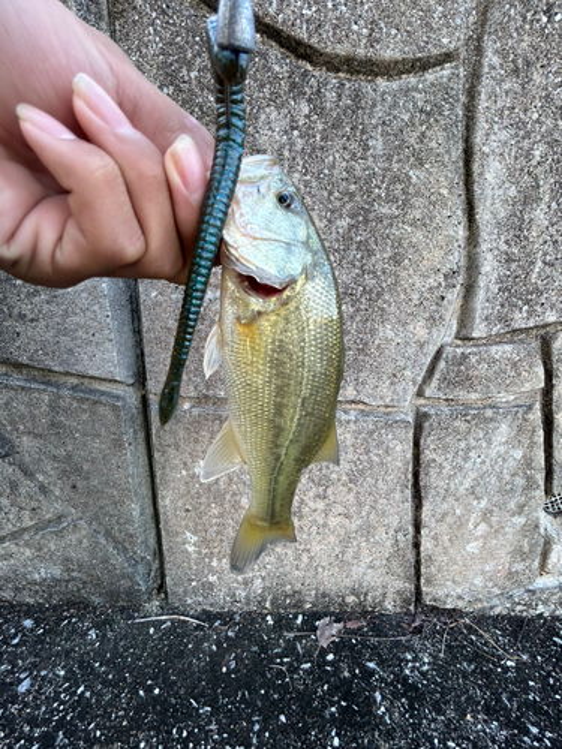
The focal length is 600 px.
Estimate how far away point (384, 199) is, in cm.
33.9
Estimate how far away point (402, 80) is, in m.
0.320
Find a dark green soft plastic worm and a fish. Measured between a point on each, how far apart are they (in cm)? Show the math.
Dark green soft plastic worm: pixel (210, 207), depth ~ 20.0 cm
Fish: pixel (273, 354), depth ~ 24.9 cm
Difference across the image ~ 5.1 cm
Depth difference = 24.9 - 20.0 = 4.9 cm
Straight-line distance = sqrt(difference across the image**2 + depth difference**2) = sqrt(5.1**2 + 4.9**2) = 7.1 cm
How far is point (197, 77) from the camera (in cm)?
31.7
